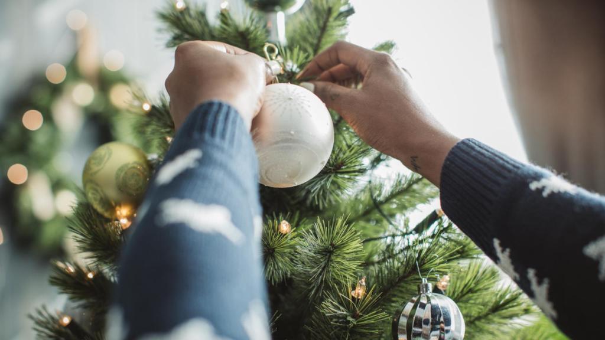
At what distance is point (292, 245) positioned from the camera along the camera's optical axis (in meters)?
0.52

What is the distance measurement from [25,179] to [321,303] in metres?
1.11

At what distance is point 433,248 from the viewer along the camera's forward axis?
0.54 m

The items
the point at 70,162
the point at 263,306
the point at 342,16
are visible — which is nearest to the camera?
the point at 263,306

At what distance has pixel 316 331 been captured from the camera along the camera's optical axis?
527 millimetres

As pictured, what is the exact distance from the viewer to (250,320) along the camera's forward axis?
22 centimetres

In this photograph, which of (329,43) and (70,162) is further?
(70,162)

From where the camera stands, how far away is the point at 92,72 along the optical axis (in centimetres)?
131

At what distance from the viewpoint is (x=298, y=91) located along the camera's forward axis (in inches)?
18.4

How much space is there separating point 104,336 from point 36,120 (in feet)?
3.02

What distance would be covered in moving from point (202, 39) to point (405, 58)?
1.86 ft

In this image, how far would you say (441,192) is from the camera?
1.46 feet

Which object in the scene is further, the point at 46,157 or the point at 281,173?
the point at 46,157

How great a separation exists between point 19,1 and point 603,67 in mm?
1776

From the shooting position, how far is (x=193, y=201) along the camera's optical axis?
0.79 feet

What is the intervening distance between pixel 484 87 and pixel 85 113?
1.20m

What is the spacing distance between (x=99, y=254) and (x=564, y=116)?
1.17 meters

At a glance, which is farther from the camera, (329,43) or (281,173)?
(329,43)

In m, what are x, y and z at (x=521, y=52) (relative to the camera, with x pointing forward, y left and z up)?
(1.07, -0.57, 0.31)

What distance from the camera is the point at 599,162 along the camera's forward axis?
1080 mm

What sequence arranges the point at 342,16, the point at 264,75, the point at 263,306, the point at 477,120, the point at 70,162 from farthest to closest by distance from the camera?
the point at 70,162
the point at 477,120
the point at 342,16
the point at 264,75
the point at 263,306

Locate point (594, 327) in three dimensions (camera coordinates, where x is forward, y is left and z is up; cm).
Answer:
(30, -21, -11)

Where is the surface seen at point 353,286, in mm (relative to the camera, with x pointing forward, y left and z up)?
(548, -68, -156)
